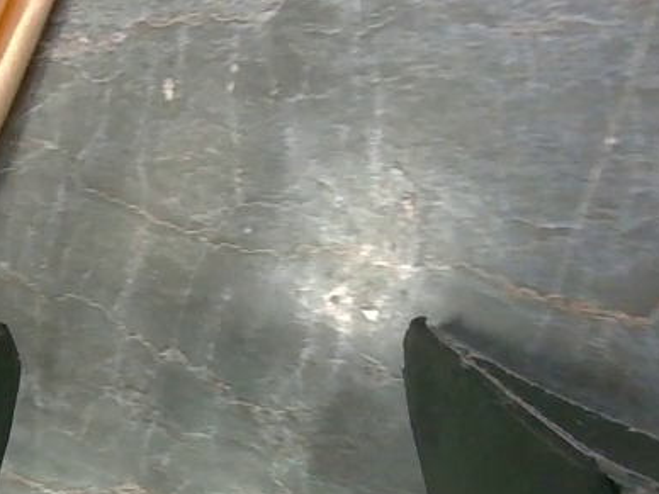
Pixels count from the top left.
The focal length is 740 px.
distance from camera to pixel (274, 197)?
17.5 centimeters.
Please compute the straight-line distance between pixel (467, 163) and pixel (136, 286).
9.0 centimeters.
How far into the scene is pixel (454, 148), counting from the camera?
15.8 centimeters.
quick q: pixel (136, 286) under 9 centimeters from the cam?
No.
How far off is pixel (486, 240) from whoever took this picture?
15.4 centimeters.
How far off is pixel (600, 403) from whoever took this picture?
14.4 centimeters.
